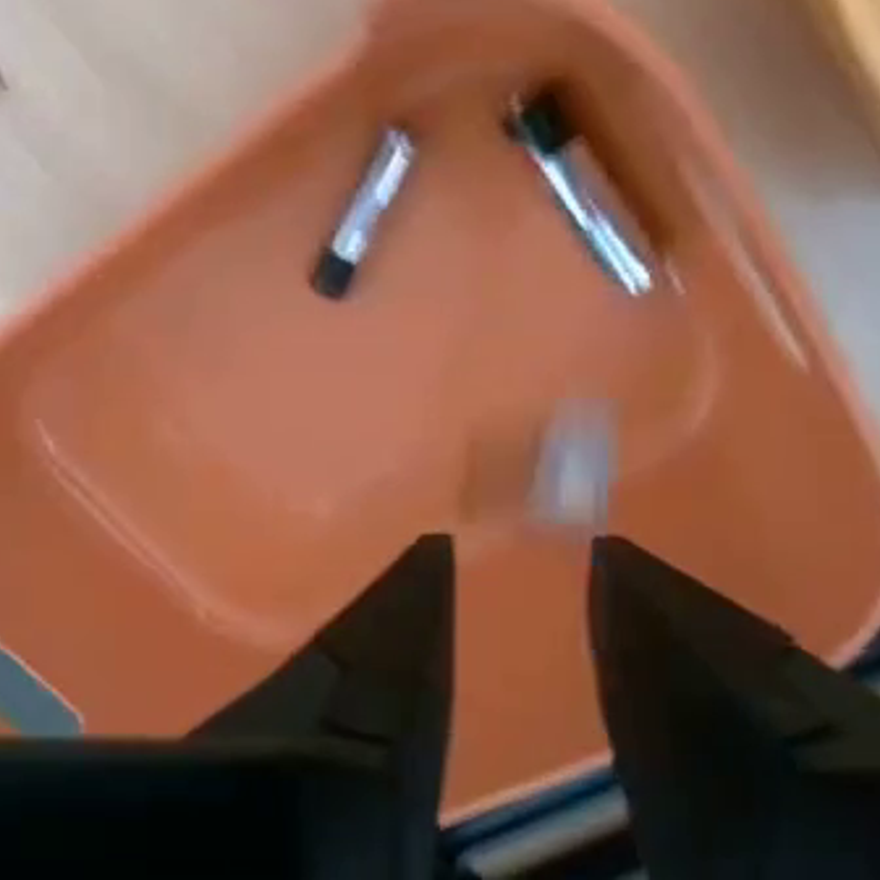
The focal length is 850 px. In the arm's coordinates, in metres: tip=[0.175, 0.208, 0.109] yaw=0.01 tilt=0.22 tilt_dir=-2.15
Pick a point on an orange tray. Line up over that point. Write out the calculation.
Orange tray: at (127, 462)
Spot straight below the gripper: (546, 255)
Error right in the image ~ -0.116 m
Error up in the image ~ -0.065 m
Image right, in the arm's axes = (cos(yaw), sin(yaw)) = (cos(0.01), sin(0.01)) = (1.000, 0.010)
Image up, in the arm's axes = (-sin(yaw), cos(yaw)) = (-0.010, 1.000)
Move = error right * image right + error up * image up = -0.116 * (1.000, 0.010) + (-0.065) * (-0.010, 1.000) = (-0.115, -0.066) m
New position = tip + move = (0.175, 0.208) + (-0.115, -0.066) = (0.060, 0.142) m
Distance to move = sqrt((-0.115)**2 + (-0.066)**2) = 0.133 m
Lined up before moving (within 0.02 m)? 0.133 >= 0.02, so no
